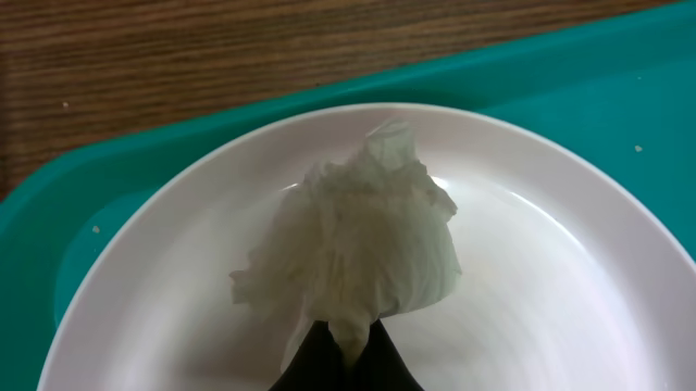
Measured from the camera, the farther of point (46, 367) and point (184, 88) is point (184, 88).
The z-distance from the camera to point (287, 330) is 10.7 cm.
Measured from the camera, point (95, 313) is 9.5 cm away.
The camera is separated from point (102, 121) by 12.5 cm.
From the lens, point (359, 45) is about 12.5 cm away.
